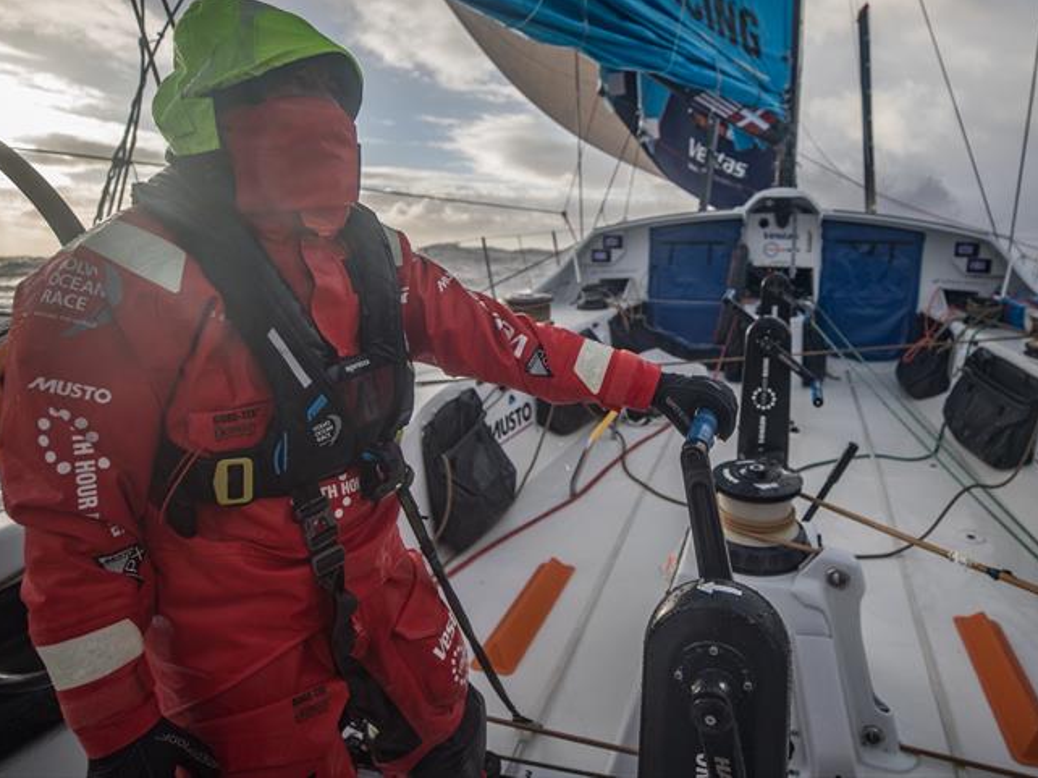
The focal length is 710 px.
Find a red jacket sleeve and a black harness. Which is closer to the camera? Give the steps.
Red jacket sleeve: at (81, 492), depth ≈ 81.7 cm
Black harness: at (309, 416), depth ≈ 93.9 cm
Comparison: 81.7 < 93.9
Closer to the camera: red jacket sleeve
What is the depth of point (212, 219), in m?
0.912
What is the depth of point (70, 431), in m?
0.813
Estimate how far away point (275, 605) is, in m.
0.949
